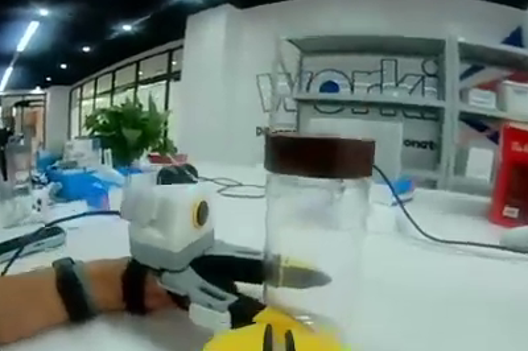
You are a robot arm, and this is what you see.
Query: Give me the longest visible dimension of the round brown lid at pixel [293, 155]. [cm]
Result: Around 7 cm long.
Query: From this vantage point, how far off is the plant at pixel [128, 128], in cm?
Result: Depth: 78 cm.
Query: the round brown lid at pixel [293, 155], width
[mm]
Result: I'd put it at 25 mm.
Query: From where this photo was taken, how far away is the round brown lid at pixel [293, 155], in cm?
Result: It's about 17 cm away.
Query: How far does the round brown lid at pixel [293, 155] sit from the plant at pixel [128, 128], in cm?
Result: I get 83 cm.
